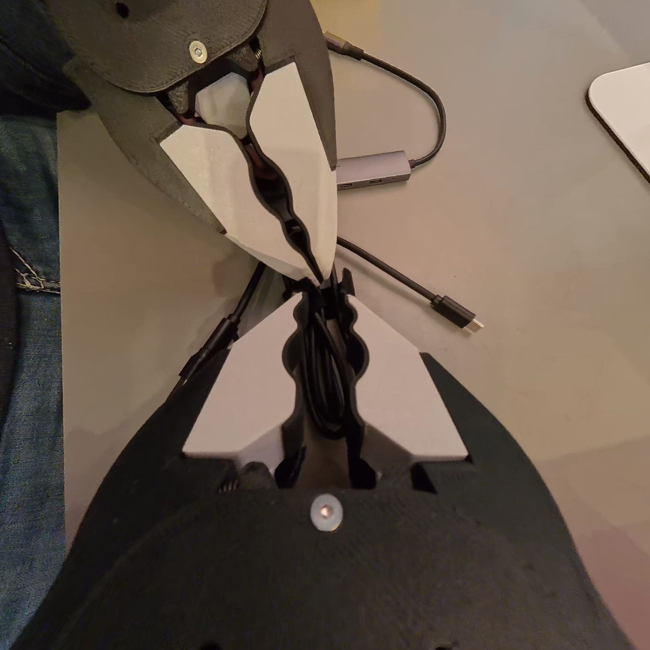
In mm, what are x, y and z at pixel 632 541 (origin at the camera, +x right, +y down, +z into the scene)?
(154, 109, 137)

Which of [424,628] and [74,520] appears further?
[74,520]

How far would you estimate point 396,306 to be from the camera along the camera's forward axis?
0.562ft

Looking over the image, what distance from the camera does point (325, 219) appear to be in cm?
13.6

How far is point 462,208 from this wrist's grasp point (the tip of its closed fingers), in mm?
124

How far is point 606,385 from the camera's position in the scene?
0.521 feet

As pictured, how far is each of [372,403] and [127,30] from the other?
5.74 inches

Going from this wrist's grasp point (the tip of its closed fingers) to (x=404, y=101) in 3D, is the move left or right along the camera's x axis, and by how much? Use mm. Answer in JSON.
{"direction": "right", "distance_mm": 64}

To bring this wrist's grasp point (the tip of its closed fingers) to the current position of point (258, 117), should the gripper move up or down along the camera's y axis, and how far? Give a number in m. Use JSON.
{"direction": "up", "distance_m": 0.070}

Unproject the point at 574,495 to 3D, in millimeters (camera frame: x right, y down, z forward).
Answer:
(130, 89, 143)

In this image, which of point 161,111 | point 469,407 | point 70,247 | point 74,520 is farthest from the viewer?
point 70,247

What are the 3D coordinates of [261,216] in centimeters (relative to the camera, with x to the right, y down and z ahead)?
(-3.0, -5.1, 12.8)

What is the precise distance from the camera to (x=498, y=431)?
69 millimetres

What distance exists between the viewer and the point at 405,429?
0.07 metres

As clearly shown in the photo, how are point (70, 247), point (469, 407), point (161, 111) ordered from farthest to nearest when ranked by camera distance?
point (70, 247) → point (161, 111) → point (469, 407)

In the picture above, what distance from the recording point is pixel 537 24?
24.7 centimetres

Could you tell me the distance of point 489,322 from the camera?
16.9 cm

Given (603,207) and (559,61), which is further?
(559,61)

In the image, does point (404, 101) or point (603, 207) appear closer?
point (603, 207)

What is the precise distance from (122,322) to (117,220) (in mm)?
74

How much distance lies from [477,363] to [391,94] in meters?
0.22

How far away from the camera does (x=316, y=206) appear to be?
131 mm

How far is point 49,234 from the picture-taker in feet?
0.73

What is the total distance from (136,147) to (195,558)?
0.14m

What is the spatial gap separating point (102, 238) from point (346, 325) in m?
0.18

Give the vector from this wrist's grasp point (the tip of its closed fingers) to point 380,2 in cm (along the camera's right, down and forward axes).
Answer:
(5.1, -28.5, 10.1)

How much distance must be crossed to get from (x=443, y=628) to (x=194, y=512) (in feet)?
0.14
